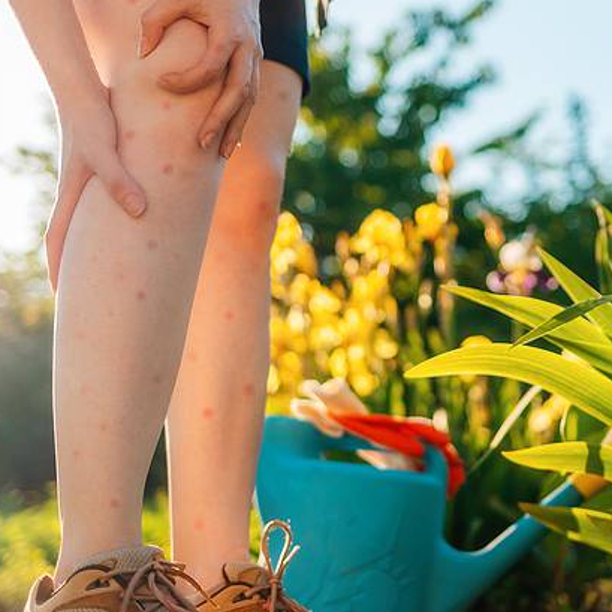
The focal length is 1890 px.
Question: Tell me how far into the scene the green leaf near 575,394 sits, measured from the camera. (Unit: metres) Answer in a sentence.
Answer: In this image, the depth of the green leaf near 575,394 is roughly 2.020 metres.

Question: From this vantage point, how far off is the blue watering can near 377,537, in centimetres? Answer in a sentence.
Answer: The blue watering can near 377,537 lies at roughly 240.2 centimetres from the camera.

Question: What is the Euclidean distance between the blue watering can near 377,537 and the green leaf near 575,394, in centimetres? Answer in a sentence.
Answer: The distance separating the blue watering can near 377,537 and the green leaf near 575,394 is roughly 48.4 centimetres.

